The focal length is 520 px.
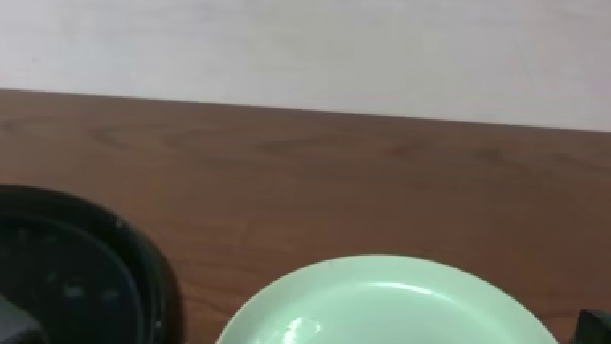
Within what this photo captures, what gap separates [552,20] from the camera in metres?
0.544

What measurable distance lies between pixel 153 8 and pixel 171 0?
0.025 m

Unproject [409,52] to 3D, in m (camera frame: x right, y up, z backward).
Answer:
(0.115, 0.133, -0.582)

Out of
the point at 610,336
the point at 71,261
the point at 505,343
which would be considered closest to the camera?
the point at 610,336

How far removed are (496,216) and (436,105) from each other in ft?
0.661

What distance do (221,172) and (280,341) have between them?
22.4cm

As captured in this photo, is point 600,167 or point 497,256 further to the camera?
point 600,167

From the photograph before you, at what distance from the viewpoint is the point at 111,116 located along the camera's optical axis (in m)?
0.608

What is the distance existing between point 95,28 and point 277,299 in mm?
457

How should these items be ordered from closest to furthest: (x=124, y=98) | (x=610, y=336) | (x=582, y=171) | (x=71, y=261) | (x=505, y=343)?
(x=610, y=336), (x=505, y=343), (x=71, y=261), (x=582, y=171), (x=124, y=98)

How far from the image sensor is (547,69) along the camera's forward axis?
56.9 cm

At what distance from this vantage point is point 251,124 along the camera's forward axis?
1.954 ft

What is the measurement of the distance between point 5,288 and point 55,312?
0.048 meters

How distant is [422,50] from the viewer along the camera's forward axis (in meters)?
0.579

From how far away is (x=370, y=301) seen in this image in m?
0.336

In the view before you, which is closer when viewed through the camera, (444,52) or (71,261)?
(71,261)

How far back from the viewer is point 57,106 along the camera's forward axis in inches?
24.76

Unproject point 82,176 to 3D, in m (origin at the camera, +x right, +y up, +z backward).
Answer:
(-0.210, -0.004, -0.489)

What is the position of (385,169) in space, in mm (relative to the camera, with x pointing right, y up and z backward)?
(77, 2, -511)

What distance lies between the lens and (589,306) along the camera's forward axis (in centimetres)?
35.0

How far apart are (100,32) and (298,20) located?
24.3 centimetres

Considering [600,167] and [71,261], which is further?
[600,167]

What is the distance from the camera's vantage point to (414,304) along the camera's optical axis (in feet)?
1.089
